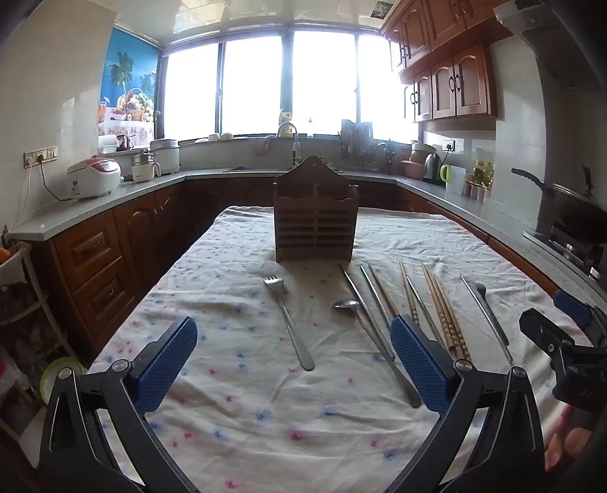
Q1. How wide is the wooden slatted utensil holder located at x=315, y=220 from the gripper's point of view?
A1. 145 millimeters

Q2. Which of the metal spoon located at x=399, y=376 or the metal fork located at x=288, y=321 is the shorter distance from the camera?
A2. The metal spoon

Q3. Say the depth of the wrinkled floral cloth located at x=265, y=417.
A3. 157 millimeters

